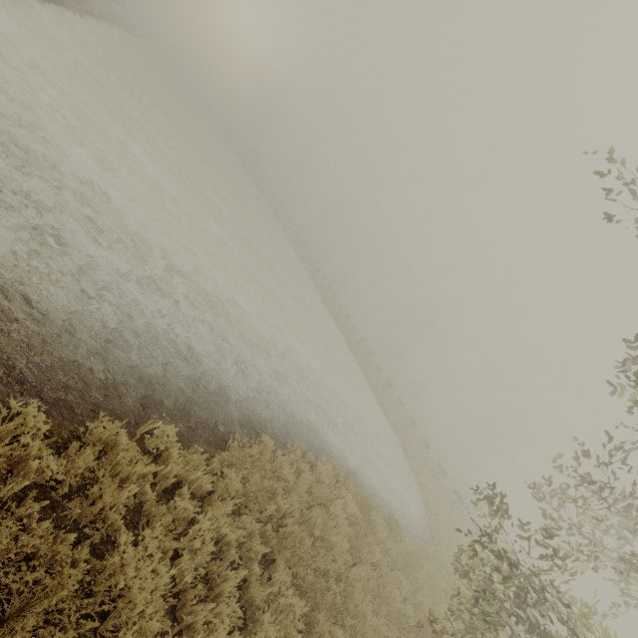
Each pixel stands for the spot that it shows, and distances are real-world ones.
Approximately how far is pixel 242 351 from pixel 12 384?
617cm

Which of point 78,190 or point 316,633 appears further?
point 78,190

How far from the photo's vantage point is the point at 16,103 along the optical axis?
7938mm

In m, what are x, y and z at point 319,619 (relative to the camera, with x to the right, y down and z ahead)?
(0.01, 4.62, 4.90)

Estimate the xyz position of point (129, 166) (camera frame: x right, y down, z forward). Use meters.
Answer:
(-7.08, -5.67, 11.90)

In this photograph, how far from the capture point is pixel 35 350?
419cm

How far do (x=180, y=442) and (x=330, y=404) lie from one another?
31.0 feet

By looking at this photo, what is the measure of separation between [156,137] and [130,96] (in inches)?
139

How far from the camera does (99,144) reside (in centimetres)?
1085

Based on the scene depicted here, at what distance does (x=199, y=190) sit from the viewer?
19.4m

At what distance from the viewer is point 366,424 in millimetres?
17875

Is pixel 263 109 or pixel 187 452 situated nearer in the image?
pixel 187 452

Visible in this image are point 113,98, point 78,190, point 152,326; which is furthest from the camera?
point 113,98

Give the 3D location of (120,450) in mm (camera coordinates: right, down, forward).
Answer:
(-2547, 1679, 4086)

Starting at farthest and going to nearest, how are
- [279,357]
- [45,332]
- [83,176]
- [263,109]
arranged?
[263,109], [279,357], [83,176], [45,332]

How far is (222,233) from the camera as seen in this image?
17.5 m

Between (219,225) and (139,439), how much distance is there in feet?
50.6

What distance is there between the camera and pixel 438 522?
15219mm

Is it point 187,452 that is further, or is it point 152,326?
point 152,326

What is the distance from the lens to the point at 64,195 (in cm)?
709

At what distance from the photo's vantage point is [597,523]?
740 centimetres
